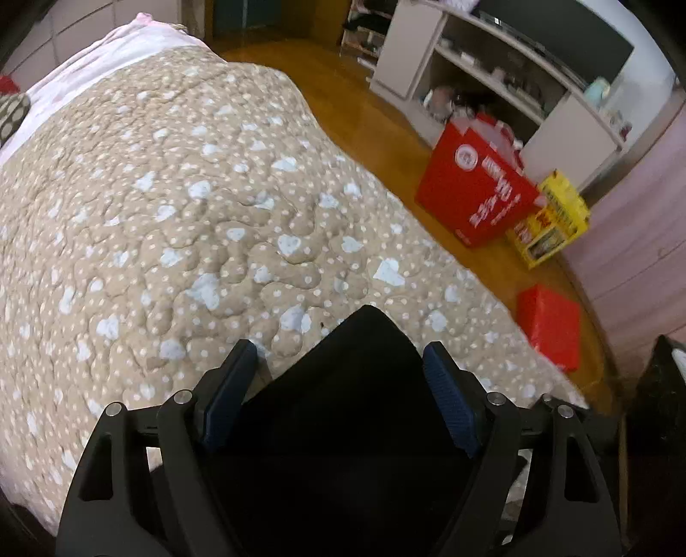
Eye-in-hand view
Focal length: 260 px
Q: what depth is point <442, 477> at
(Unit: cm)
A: Roughly 9.6 cm from the viewpoint.
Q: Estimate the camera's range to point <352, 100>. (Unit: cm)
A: Depth: 119.2 cm.
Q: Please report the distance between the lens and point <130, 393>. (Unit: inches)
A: Looks like 3.8 in.
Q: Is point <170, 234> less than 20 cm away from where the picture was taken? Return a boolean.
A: true
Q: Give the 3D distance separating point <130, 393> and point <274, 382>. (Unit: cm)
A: About 8.1 cm apart.
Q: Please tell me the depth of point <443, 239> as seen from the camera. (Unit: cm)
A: Somewhere near 87.0 cm.
